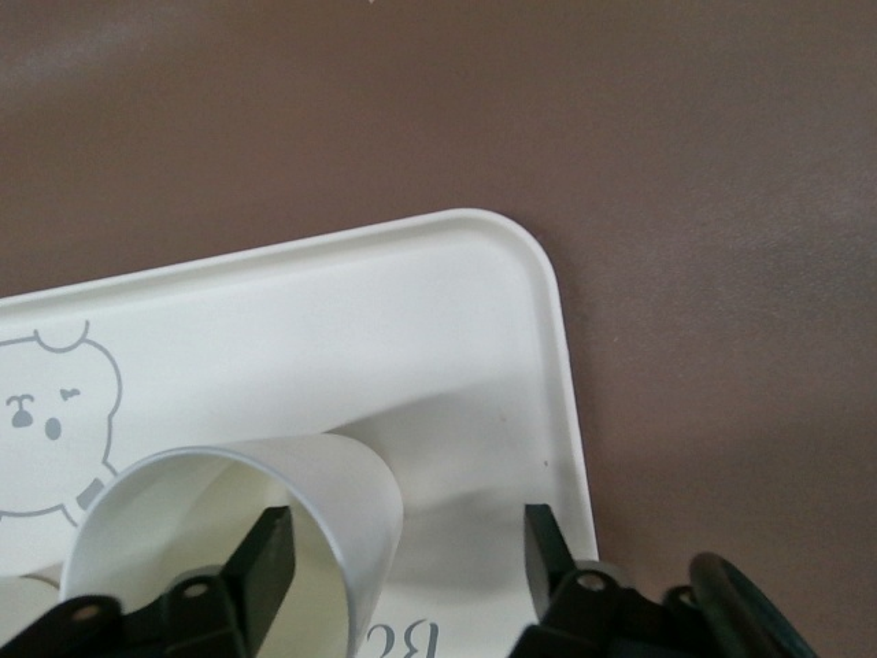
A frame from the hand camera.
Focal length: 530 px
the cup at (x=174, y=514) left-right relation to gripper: left
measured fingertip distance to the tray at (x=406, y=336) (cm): 7.0
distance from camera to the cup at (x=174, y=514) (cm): 16.6
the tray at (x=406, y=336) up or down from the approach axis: up
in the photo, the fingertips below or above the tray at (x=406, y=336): below
